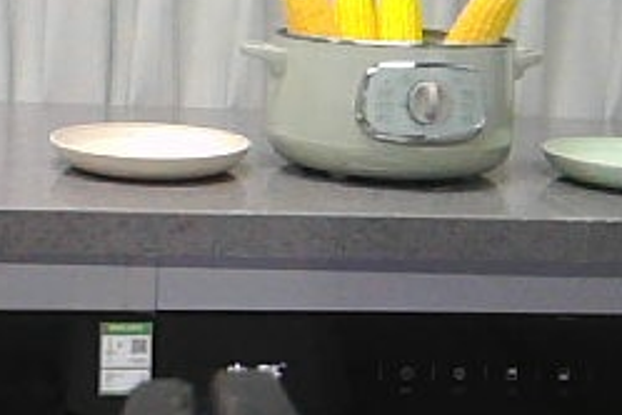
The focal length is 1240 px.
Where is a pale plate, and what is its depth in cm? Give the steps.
Pixel: (108, 148)
Edge pixels: (61, 151), (246, 151)
Span in pixels = 246 - 61 = 185 px
Physical span ≈ 17.4 cm
Depth = focal length × physical span / span in pixels = 1240 × 17.4 / 185 = 116.6 cm
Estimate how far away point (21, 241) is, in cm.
100.2
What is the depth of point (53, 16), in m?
1.622
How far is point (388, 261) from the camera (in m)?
1.026
